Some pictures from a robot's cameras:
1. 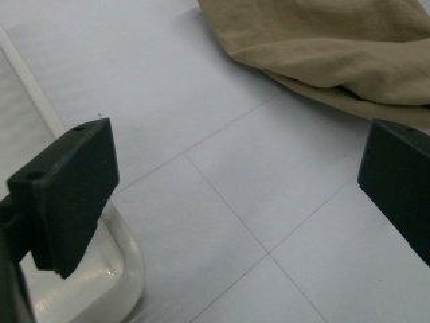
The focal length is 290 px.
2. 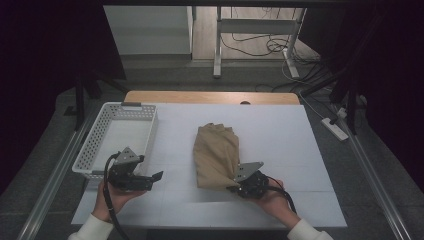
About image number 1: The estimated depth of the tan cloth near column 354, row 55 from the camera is 8 inches.
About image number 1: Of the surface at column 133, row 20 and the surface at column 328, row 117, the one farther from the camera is the surface at column 133, row 20.
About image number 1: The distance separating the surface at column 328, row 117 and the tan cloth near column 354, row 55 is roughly 2 inches.
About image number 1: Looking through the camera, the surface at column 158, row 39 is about 11 inches away.
